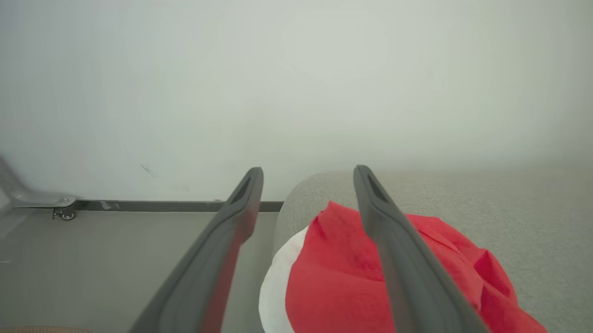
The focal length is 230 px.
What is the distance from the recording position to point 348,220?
0.208m

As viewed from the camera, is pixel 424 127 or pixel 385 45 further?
pixel 424 127

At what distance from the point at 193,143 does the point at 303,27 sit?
1.367 ft

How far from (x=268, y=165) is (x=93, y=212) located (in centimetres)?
67.9

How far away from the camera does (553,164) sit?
0.658 metres

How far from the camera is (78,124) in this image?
0.628 meters

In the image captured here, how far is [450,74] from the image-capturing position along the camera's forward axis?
1.733 feet

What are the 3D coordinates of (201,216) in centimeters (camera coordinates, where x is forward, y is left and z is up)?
(81.6, 34.2, -11.2)

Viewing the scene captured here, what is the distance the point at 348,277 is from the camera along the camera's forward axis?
0.573ft

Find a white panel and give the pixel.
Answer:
(277,296)

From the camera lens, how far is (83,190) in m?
0.766

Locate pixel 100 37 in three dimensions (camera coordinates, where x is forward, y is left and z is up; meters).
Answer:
(0.504, 0.452, 0.341)

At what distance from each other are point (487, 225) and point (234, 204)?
0.353 metres

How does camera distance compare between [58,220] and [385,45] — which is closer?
[385,45]

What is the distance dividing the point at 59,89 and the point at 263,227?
0.680m

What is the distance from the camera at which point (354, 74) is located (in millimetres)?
541

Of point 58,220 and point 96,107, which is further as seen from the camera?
point 58,220

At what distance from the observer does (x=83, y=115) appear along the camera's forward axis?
2.011ft

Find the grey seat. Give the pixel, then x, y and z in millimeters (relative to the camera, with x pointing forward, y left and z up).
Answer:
(509, 203), at (343, -327, -28)
